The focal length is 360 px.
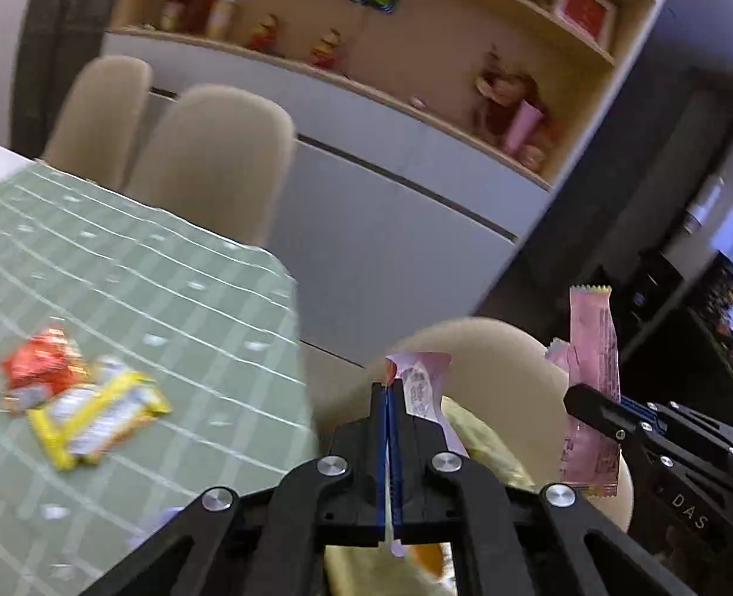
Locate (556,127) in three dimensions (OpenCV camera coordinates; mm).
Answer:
(628, -577, 999)

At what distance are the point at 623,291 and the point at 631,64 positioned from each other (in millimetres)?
1240

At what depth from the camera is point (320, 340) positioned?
141.9cm

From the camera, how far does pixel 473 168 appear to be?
3.166 ft

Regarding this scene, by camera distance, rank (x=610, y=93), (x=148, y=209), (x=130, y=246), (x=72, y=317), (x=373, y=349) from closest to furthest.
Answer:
(x=72, y=317) → (x=130, y=246) → (x=148, y=209) → (x=610, y=93) → (x=373, y=349)

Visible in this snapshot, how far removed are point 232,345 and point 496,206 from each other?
2.953 ft

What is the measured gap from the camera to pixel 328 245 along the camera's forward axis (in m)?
1.171

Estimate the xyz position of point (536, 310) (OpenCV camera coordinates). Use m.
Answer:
(1.227, 0.088, 2.427)

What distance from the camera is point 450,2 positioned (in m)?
0.895

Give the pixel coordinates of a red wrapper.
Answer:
(42, 371)

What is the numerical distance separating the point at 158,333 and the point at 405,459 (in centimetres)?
32.5

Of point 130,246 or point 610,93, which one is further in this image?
point 610,93

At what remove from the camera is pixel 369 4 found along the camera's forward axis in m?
0.928

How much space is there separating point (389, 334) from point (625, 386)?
4.643 ft

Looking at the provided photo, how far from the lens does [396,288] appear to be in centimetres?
121.9

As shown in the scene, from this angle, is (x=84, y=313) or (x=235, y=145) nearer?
(x=84, y=313)

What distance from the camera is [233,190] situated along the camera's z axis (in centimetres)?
77.3

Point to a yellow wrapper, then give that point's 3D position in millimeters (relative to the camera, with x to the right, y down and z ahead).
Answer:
(101, 413), at (-210, 88, 219)

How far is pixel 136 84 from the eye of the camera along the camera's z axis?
754 millimetres
